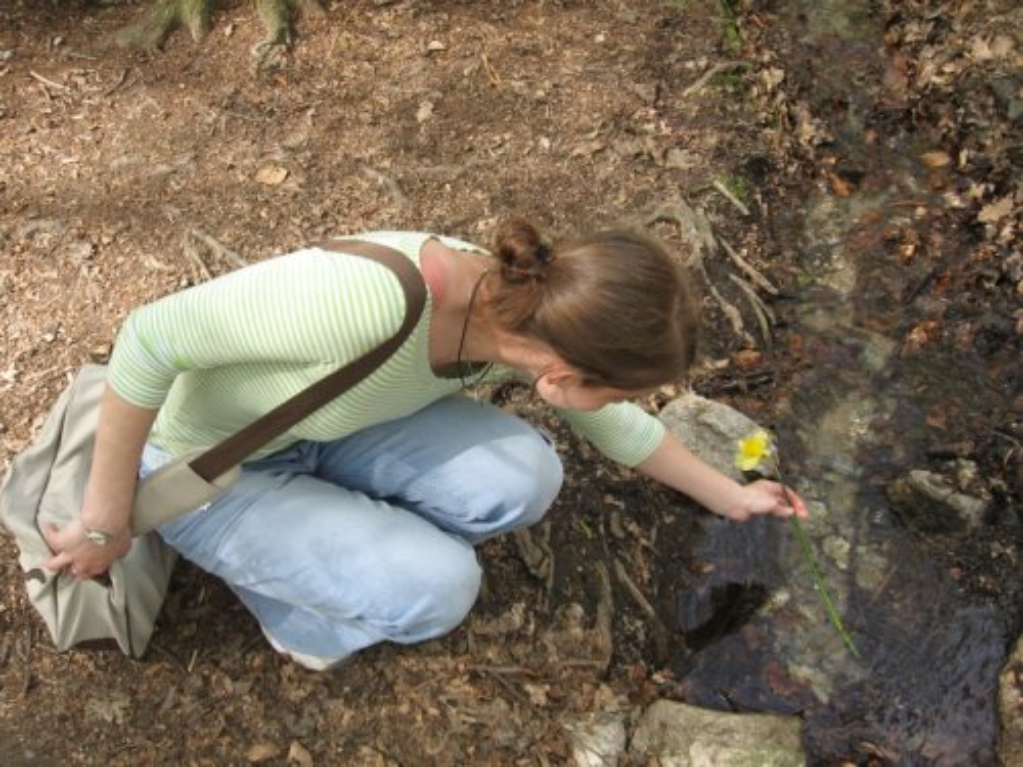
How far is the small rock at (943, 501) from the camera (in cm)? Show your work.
Edge pixels: (894, 479), (977, 527)
Actual size ≈ 35.4 cm
Size in the image = √((977 − 894)² + (527 − 479)²) = 96 px
Focal length ≈ 960 px
Distance from the camera = focal length × actual size ÷ size in the image = 960 × 35.4 ÷ 96 = 354.0 cm
